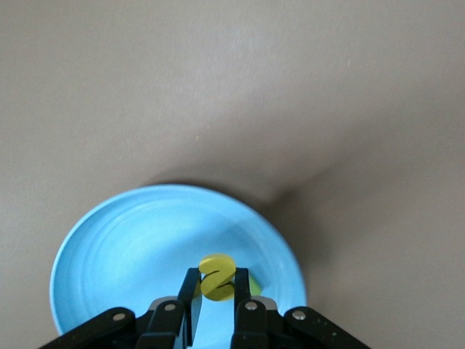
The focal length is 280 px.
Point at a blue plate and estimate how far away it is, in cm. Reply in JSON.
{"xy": [126, 256], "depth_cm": 23.1}
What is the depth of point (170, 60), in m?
0.199
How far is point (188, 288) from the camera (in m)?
0.137
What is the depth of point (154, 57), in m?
0.199
